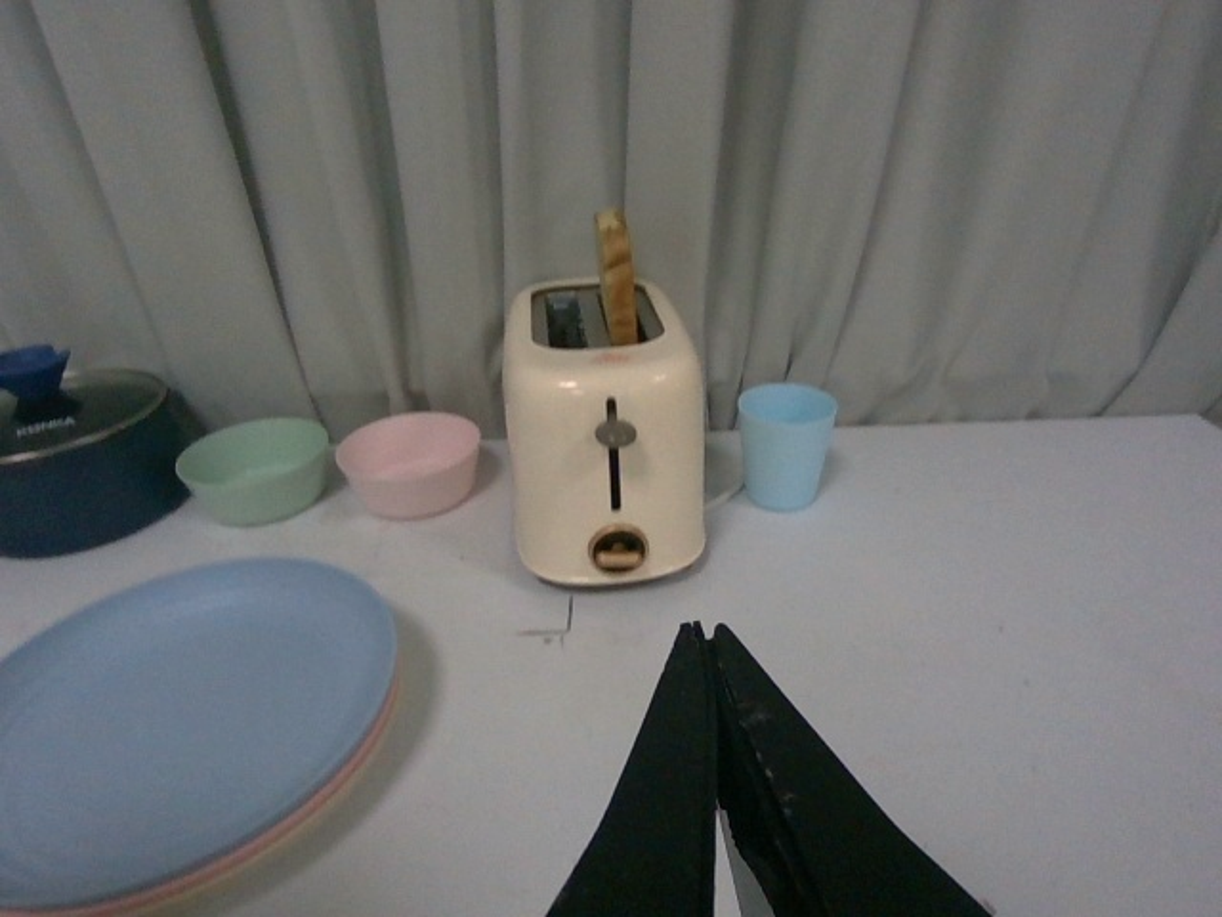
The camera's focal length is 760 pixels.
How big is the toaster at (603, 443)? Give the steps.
Actual size ≈ 19.8 cm
Endpoints: (603, 310), (603, 585)
Size in the image = 585 − 310 = 275 px
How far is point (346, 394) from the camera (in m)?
0.69
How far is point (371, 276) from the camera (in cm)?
61.0
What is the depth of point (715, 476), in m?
0.65
